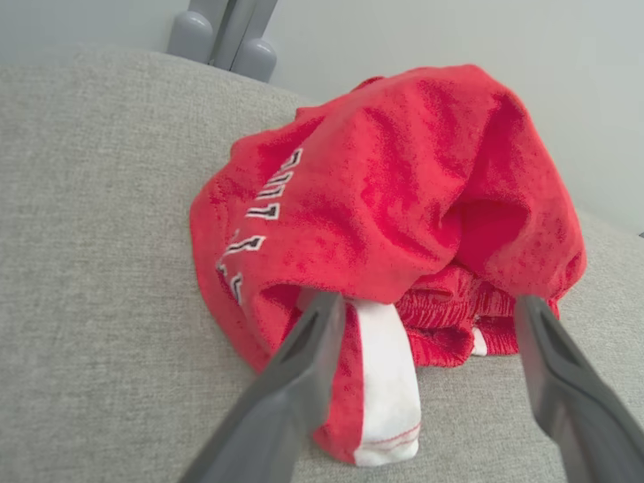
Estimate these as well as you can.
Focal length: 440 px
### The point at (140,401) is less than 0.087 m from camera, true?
No.

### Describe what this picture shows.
A crumpled red garment with white and black trim lies on a grey surface, with two dark gripper fingers reaching in from the bottom.

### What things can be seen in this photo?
A crumpled garment, a grey fabric-like surface, two gripper fingers and part of a pale grey object at the top.

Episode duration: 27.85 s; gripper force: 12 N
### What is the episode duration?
27.85 s

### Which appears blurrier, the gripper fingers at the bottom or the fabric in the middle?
The gripper fingers look blurrier than the fabric.

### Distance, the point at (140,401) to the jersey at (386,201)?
It comes to 0.101 m.

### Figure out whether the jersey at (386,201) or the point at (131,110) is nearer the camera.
The jersey at (386,201) is nearer the lens.

